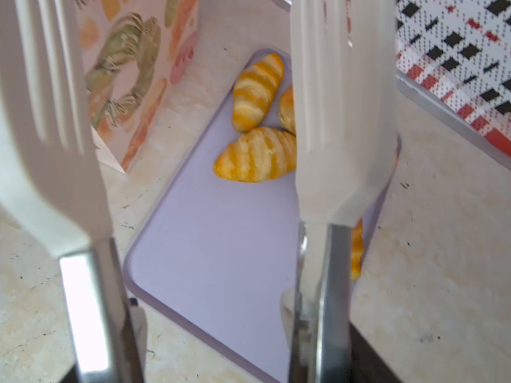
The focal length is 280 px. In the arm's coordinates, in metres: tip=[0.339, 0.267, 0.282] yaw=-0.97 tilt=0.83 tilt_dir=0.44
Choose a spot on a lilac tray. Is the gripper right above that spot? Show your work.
Lilac tray: pixel (211, 260)
Going straight down, the gripper lands at: (183, 279)
Gap right in the picture ≈ 0.033 m
Gap up in the picture ≈ 0.020 m
Picture right, in the arm's axes = (cos(yaw), sin(yaw)) = (cos(-0.97), sin(-0.97)) = (0.565, -0.825)
Picture up, in the arm's axes = (-sin(yaw), cos(yaw)) = (0.825, 0.565)
Move = gap right · picture right + gap up · picture up = 0.033 · (0.565, -0.825) + 0.020 · (0.825, 0.565) = (0.035, -0.016) m
Goal = tip + move = (0.339, 0.267) + (0.035, -0.016) = (0.374, 0.251) m
Distance to move = √(0.035² + (-0.016)²) = 0.038 m
Lined up (within 0.02 m)? 0.038 ≥ 0.02, so no
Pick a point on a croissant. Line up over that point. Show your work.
Croissant: pixel (258, 158)
Going straight down, the gripper lands at: (183, 279)
Gap right in the picture ≈ 0.085 m
Gap up in the picture ≈ 0.132 m
Picture right, in the arm's axes = (cos(yaw), sin(yaw)) = (cos(-0.97), sin(-0.97)) = (0.565, -0.825)
Picture up, in the arm's axes = (-sin(yaw), cos(yaw)) = (0.825, 0.565)
Move = gap right · picture right + gap up · picture up = 0.085 · (0.565, -0.825) + 0.132 · (0.825, 0.565) = (0.157, 0.004) m
Goal = tip + move = (0.339, 0.267) + (0.157, 0.004) = (0.496, 0.271) m
Distance to move = √(0.157² + 0.004²) = 0.157 m
Lined up already (within 0.02 m)? 0.157 ≥ 0.02, so no
